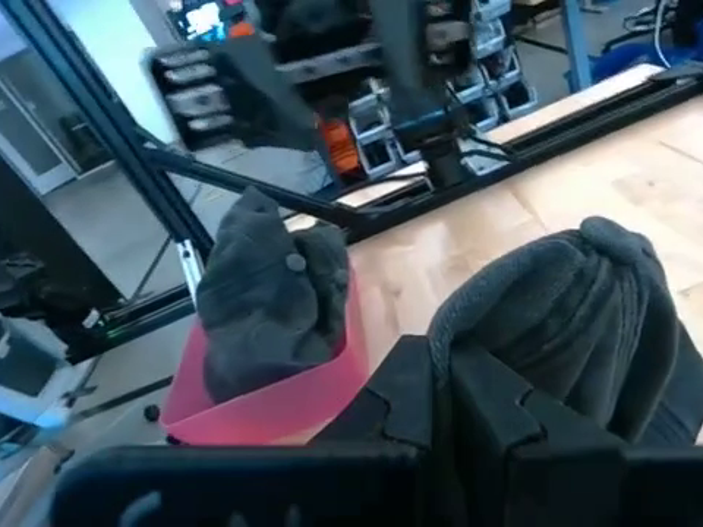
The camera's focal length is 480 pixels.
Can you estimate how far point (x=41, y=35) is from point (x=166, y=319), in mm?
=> I get 387 mm.
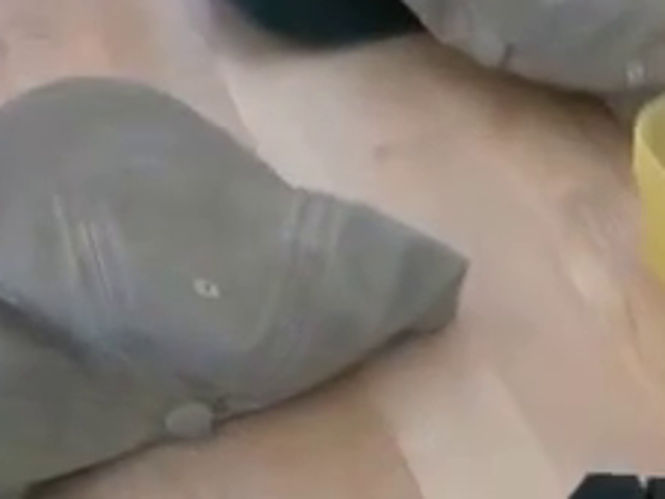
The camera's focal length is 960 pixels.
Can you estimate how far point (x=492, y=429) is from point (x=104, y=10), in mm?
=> I get 329 mm.
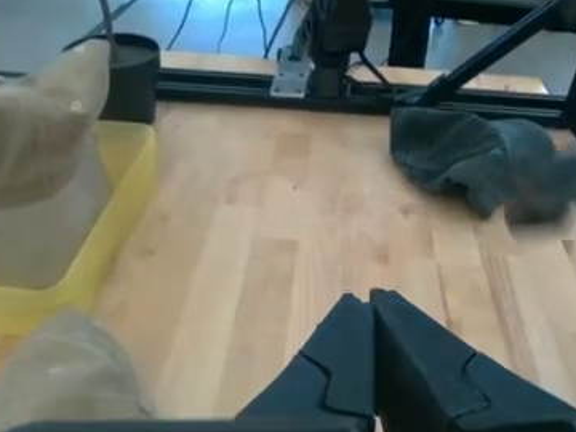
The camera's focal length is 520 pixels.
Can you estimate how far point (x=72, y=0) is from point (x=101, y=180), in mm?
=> I get 3775 mm.
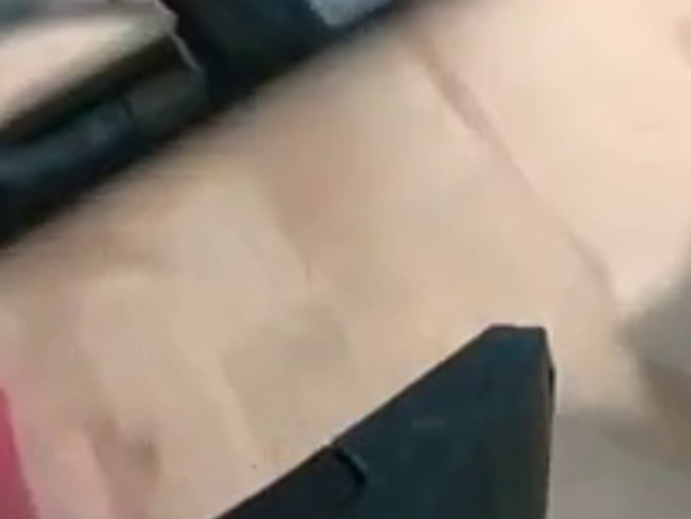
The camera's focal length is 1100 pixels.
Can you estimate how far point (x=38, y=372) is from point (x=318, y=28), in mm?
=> I get 199 mm.
